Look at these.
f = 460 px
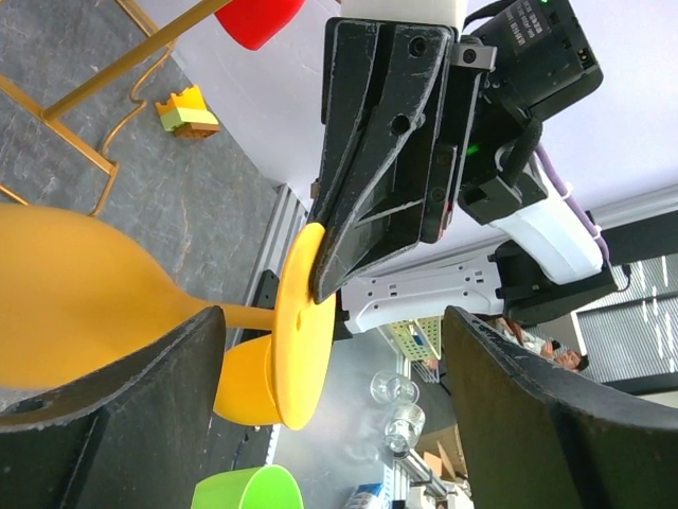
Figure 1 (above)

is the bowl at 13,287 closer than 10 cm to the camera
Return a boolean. false
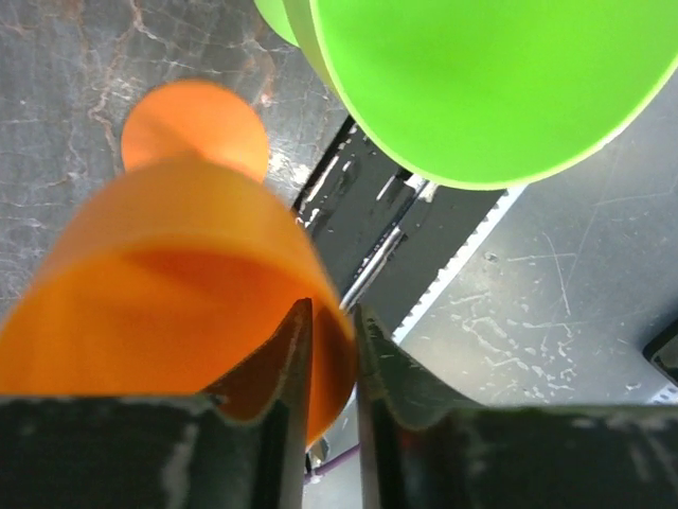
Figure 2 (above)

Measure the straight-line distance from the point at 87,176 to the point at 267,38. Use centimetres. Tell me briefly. Around 11.6 cm.
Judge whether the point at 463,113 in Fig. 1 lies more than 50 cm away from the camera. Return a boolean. false
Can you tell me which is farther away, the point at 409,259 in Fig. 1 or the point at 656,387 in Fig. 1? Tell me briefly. That would be the point at 656,387 in Fig. 1.
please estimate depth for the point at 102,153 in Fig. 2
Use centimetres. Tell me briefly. It's about 23.2 cm away.
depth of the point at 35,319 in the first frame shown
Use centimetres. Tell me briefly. The depth is 16.3 cm.
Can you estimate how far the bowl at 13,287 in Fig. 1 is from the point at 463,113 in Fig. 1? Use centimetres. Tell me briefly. Straight line: 20.0 cm.
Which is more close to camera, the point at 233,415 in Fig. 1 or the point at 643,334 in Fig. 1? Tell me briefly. The nearer one is the point at 233,415 in Fig. 1.
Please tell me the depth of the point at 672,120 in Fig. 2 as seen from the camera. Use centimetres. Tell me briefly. Somewhere near 30.7 cm.
